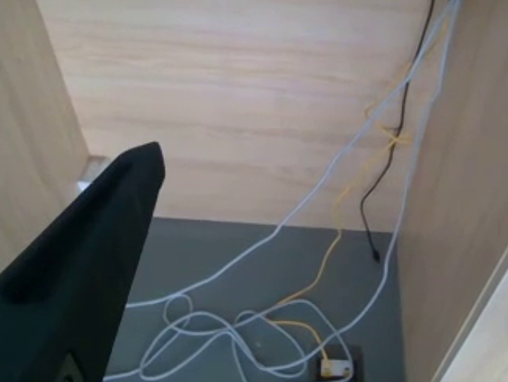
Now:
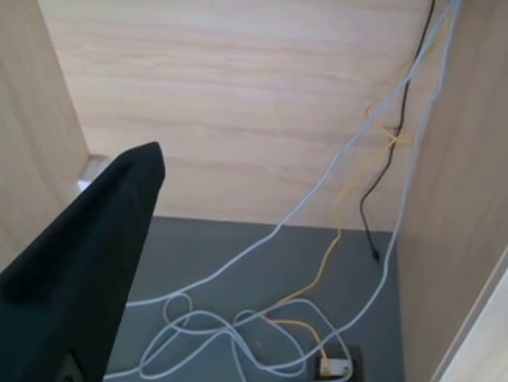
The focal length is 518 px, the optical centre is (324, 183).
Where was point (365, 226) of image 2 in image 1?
[365, 227]
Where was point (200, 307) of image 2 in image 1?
[200, 308]
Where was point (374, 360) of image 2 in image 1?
[375, 361]
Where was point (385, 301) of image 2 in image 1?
[386, 302]
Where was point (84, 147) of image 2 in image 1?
[84, 148]
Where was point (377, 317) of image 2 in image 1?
[378, 317]
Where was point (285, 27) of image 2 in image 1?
[286, 28]
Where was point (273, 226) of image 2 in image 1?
[273, 227]
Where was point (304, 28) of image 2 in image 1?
[304, 29]
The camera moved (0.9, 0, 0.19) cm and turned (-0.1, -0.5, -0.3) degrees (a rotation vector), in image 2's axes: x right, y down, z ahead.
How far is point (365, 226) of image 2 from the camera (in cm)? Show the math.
Match in image 1: (365, 227)
Lens distortion: small
With the camera's turn undone = (365, 227) rotated by (0.1, 0.5, 0.3) degrees = (369, 226)
Parallax in x = 369 - 365 = 4 px, too small to triangulate
Depth ≈ 118.6 cm
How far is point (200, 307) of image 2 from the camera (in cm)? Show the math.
Match in image 1: (200, 308)
Lens distortion: small
With the camera's turn undone = (200, 308) rotated by (0.1, 0.5, 0.3) degrees = (204, 306)
Parallax in x = 204 - 200 = 4 px, too small to triangulate
Depth ≈ 104.8 cm
